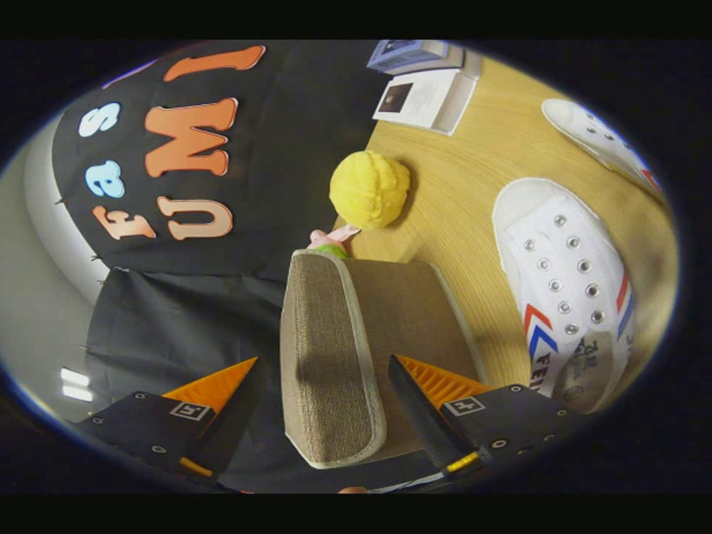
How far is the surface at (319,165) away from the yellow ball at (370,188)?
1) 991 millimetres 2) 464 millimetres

2

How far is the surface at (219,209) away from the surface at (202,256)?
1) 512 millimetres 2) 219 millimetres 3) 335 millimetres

3

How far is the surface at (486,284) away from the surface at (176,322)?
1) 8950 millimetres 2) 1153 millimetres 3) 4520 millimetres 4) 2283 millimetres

2

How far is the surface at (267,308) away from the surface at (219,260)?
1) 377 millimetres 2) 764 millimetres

1

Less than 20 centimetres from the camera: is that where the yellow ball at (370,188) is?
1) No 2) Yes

1

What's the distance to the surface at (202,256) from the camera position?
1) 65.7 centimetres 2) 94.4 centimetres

2

